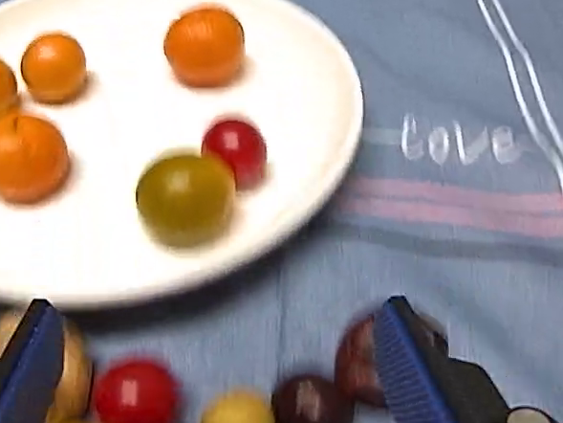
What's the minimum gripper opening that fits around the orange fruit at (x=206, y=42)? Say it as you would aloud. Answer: Forty-four millimetres.
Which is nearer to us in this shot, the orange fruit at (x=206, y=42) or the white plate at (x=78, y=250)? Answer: The white plate.
